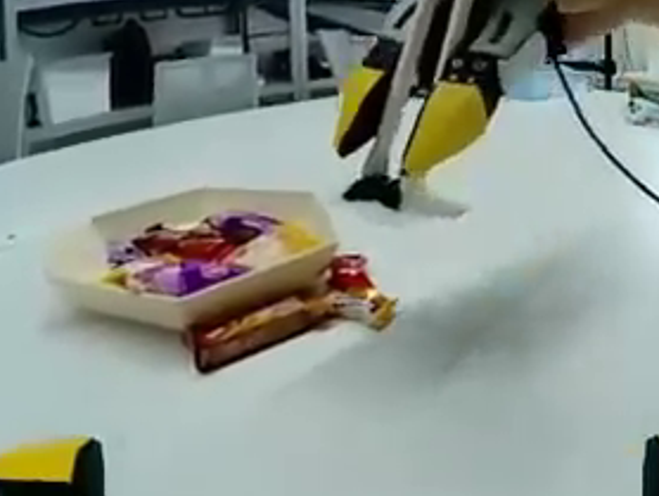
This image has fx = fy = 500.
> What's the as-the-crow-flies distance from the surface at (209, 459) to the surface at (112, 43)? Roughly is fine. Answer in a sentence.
The straight-line distance between the surface at (209, 459) and the surface at (112, 43) is 271 centimetres.
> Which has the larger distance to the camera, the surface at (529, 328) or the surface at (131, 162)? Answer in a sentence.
As for the surface at (529, 328) and the surface at (131, 162), the farther away is the surface at (131, 162).
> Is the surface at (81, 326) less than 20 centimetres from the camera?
no
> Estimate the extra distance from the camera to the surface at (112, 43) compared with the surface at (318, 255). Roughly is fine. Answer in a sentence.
The extra depth of the surface at (112, 43) over the surface at (318, 255) is 205 centimetres.
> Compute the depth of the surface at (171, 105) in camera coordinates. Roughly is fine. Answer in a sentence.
Relative to the camera, the surface at (171, 105) sits at a depth of 194 centimetres.
